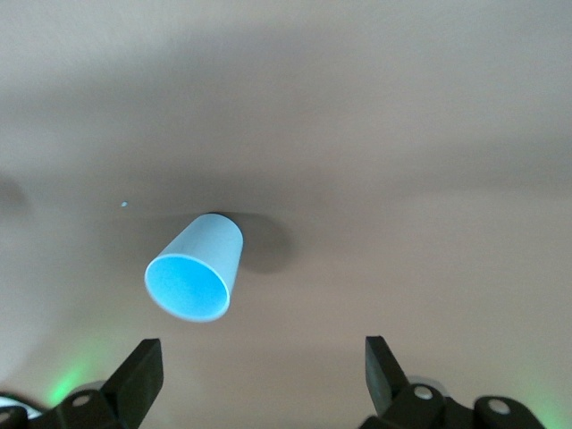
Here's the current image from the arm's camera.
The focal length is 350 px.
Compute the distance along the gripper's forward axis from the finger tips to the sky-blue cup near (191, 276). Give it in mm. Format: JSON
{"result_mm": 152}

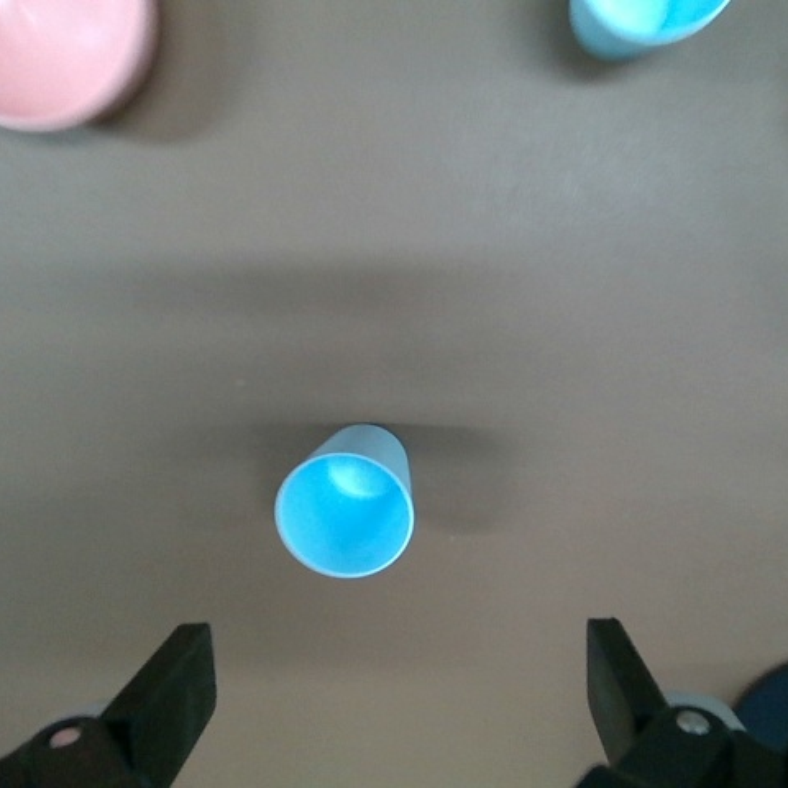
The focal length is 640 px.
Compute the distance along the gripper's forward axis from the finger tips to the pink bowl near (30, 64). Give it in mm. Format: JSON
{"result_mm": 228}

